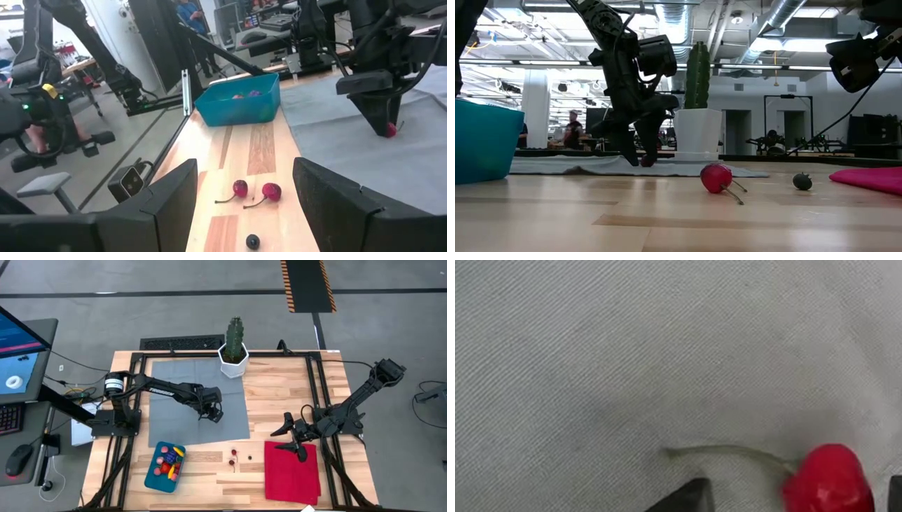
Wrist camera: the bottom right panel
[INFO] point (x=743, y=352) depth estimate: 10.3cm.
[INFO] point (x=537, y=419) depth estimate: 10.1cm.
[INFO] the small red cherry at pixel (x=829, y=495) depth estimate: 9.0cm.
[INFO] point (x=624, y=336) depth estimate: 10.1cm.
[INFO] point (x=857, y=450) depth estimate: 10.7cm.
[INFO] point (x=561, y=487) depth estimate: 10.1cm.
